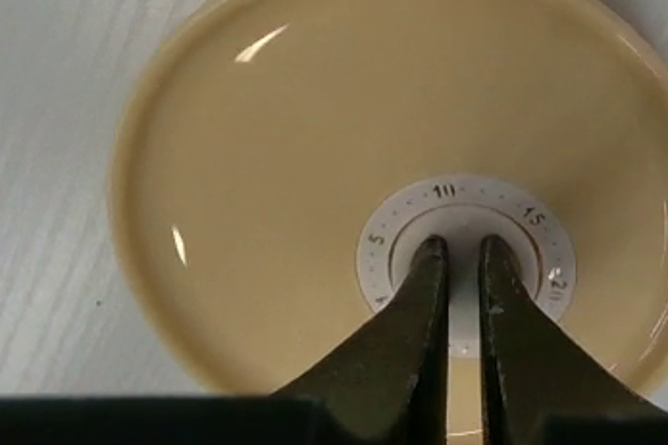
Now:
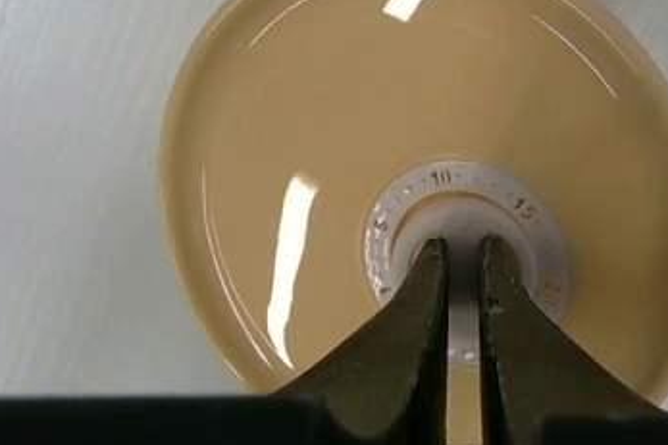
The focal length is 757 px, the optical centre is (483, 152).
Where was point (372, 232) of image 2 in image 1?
moved
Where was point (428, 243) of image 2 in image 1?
moved
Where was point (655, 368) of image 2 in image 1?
moved
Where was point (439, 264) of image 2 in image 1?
on the gripper
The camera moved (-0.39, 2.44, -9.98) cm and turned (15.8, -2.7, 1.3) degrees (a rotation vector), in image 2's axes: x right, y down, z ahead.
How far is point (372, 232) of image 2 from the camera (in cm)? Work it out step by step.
In image 1: it moved, so can't triangulate
Depth ≈ 15.3 cm
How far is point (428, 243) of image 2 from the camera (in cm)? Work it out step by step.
In image 1: it moved, so can't triangulate
Depth ≈ 14.5 cm
